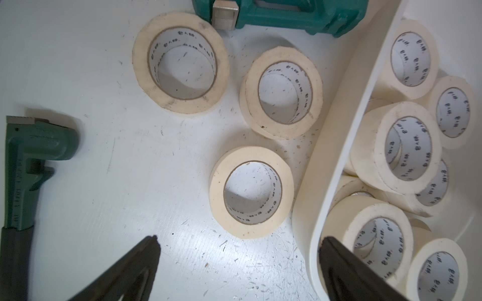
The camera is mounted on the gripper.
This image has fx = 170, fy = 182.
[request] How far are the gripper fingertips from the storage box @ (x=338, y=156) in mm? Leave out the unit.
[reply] 147
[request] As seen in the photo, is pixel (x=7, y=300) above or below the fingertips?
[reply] below
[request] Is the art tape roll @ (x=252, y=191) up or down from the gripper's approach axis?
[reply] down
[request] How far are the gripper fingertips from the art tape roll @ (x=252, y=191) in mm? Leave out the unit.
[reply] 164
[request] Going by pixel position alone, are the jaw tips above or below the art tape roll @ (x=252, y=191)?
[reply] below
